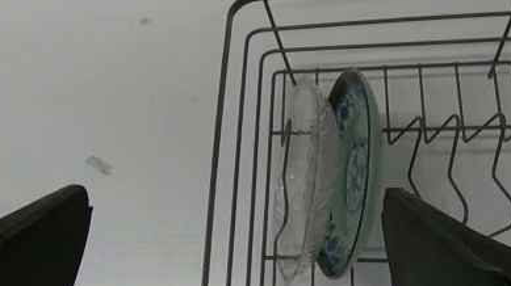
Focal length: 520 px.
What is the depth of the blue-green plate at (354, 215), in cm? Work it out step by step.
Physical size: about 13.2 cm
Edges: (346, 271), (359, 72)
Size in the image = sqrt((359 - 346)^2 + (271 - 72)^2) = 199 px
Depth = focal length * physical size / size in the image = 520 * 13.2 / 199 = 34.5 cm
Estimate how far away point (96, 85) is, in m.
0.542
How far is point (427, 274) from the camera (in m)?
0.110
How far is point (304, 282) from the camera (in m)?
0.420
